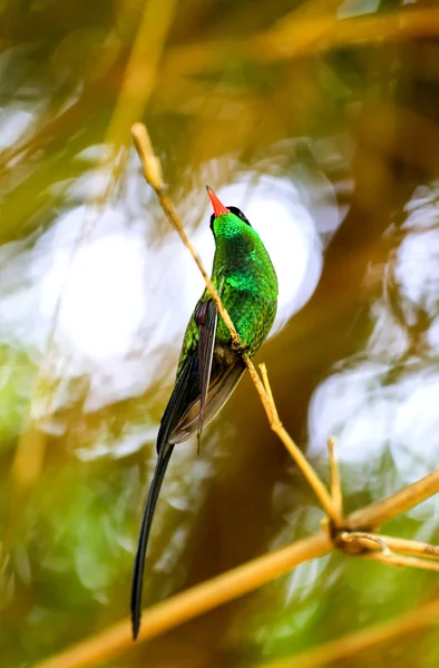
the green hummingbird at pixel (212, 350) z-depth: 50 cm
